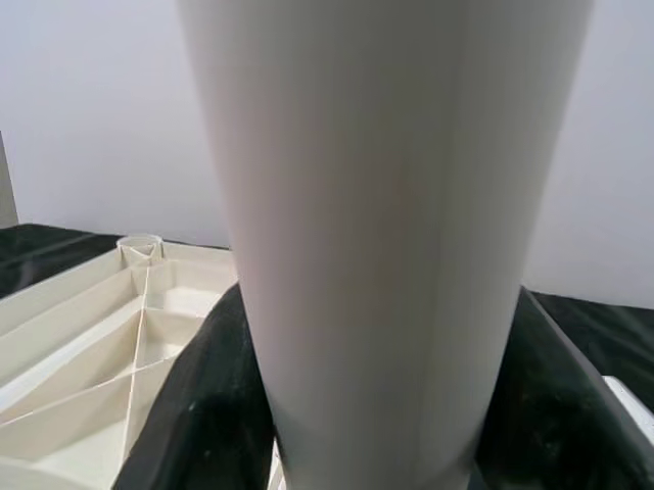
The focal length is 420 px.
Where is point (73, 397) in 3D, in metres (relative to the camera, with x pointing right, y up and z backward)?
(-0.154, -0.094, -0.246)

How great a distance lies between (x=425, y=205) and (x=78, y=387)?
0.311m

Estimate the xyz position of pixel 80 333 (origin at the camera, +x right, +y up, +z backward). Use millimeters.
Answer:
(-214, -78, -352)

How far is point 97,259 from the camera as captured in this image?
0.450 m

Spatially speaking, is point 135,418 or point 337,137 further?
point 135,418

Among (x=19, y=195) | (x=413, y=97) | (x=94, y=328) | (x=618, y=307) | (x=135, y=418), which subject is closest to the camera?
(x=413, y=97)

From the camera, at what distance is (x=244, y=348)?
0.202 ft

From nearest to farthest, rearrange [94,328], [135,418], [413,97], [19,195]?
[413,97], [135,418], [94,328], [19,195]

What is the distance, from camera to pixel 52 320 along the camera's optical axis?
1.138 ft

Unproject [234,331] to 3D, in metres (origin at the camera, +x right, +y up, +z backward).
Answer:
(-0.015, -0.014, -0.064)

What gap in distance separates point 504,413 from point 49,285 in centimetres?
44.5

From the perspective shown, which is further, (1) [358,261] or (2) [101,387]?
(2) [101,387]

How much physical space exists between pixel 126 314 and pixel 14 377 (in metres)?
0.107

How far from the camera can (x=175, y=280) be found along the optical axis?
1.485ft

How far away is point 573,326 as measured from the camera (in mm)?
444

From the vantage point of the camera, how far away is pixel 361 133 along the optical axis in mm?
45

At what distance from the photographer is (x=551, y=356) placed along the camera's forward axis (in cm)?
6.0

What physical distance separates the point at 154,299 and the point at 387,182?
0.412 metres

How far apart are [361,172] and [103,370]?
0.322 m

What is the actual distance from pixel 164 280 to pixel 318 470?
1.366ft

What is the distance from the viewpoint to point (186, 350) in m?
0.064

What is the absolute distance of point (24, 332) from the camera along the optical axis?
0.323m
